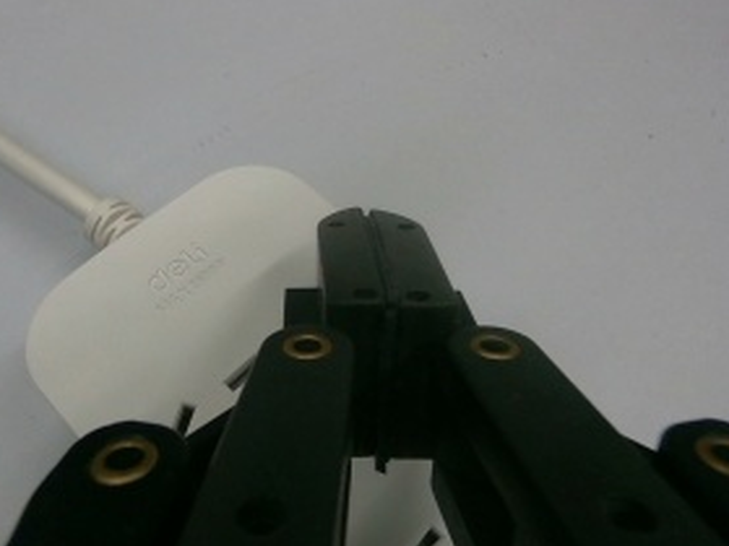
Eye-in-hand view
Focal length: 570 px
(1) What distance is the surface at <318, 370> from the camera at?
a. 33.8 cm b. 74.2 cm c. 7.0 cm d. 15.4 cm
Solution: c. 7.0 cm
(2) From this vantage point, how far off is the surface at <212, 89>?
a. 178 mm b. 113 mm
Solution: a. 178 mm
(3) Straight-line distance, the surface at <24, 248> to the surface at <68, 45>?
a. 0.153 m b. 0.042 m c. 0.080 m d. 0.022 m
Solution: c. 0.080 m
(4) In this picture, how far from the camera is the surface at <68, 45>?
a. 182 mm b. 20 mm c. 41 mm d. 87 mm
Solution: a. 182 mm
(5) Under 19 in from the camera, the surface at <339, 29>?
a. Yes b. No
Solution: a. Yes
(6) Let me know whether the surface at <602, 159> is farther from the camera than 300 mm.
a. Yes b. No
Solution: b. No
